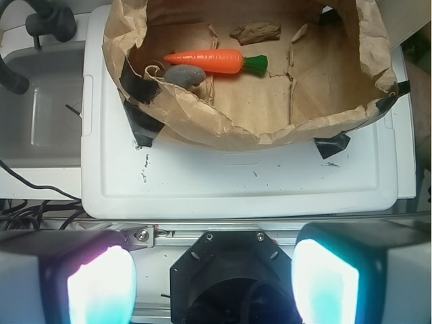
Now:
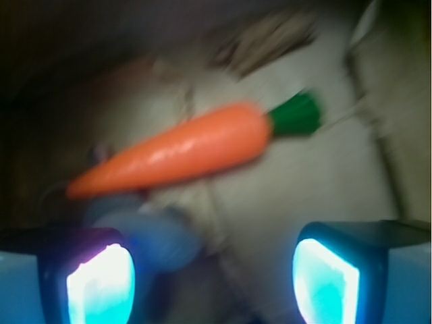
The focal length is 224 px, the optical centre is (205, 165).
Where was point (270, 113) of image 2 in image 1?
[246, 58]
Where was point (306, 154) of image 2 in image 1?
[258, 84]
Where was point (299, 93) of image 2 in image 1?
[262, 55]
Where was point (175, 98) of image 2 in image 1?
[211, 43]
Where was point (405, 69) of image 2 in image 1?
[318, 62]
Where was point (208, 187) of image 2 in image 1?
[213, 83]
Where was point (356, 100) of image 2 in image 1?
[288, 68]
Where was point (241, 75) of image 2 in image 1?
[242, 44]
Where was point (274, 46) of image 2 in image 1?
[258, 34]
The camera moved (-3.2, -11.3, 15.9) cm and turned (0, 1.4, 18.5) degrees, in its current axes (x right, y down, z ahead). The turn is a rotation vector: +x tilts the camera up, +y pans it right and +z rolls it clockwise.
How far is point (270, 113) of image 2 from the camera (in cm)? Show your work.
Match in image 1: (246, 58)
Lens distortion: small
Without the rotation = (246, 58) rotated by (0, -1.4, -18.5) degrees = (205, 52)
Shift in x = 205 - 270 = -65 px
Pixels from centre = 205 - 205 = 0 px
Depth = (focal length × move right - pixels from centre × move ahead) / shift = (224 × (-3.2) - 0 × 15.9) / (-65) = (-716.8 - 0) / (-65) = -716.8 / (-65) = 11.0 cm
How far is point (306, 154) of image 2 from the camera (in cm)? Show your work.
Match in image 1: (258, 84)
Lens distortion: small
Without the rotation = (258, 84) rotated by (0, -1.4, -18.5) degrees = (224, 73)
Shift in x = 224 - 306 = -82 px
Pixels from centre = 224 - 205 = 19 px
Depth = (focal length × move right - pixels from centre × move ahead) / shift = (224 × (-3.2) - 19 × 15.9) / (-82) = (-716.8 - 302.1) / (-82) = -1018.9 / (-82) = 12.4 cm
